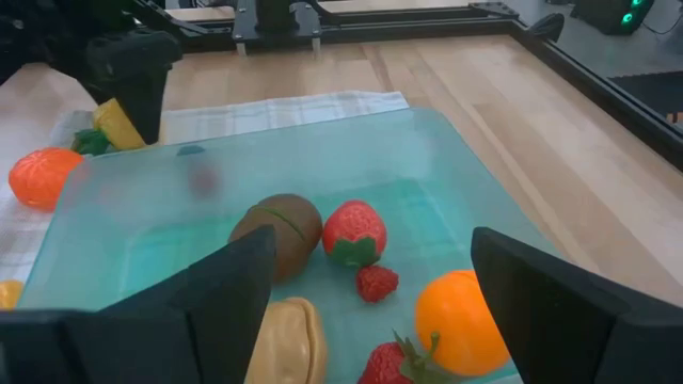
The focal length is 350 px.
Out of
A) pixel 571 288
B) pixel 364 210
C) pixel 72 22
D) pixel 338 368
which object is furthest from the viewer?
pixel 72 22

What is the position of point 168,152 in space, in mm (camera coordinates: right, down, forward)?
(-122, -28, 246)

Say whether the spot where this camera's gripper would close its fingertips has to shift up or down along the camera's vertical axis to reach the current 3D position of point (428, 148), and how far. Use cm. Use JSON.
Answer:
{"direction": "up", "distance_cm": 5.4}

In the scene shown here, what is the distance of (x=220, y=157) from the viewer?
0.853 feet

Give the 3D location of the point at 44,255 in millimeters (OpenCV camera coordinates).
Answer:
(-152, 33, 176)

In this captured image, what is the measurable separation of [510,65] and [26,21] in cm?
51.4

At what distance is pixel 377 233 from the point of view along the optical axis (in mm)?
220

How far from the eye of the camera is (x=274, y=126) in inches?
14.34

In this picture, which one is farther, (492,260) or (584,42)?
(584,42)

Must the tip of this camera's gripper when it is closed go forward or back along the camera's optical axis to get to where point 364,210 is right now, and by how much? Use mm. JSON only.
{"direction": "forward", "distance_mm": 117}

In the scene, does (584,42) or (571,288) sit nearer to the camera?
(571,288)

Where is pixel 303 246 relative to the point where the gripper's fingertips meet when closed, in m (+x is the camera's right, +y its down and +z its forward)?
(-0.033, 0.016, 0.109)

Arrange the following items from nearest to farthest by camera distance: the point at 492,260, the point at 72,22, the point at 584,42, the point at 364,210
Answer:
the point at 492,260 → the point at 364,210 → the point at 72,22 → the point at 584,42

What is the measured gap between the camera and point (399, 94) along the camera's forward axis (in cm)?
41.5

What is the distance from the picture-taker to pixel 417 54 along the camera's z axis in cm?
49.6

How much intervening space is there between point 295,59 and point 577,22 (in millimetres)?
3413

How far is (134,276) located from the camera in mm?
240

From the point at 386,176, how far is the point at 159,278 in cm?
19.4

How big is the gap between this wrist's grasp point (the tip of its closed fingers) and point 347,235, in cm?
10.8

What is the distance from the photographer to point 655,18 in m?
2.806

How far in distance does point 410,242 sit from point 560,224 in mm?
128

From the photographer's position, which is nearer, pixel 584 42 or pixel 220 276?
pixel 220 276

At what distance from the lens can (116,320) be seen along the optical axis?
0.138 feet

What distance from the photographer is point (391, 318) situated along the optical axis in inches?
8.68

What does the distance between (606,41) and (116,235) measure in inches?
136.54

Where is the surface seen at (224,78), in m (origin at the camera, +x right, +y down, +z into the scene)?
(-0.148, -0.146, 0.444)

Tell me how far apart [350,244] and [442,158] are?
106 mm
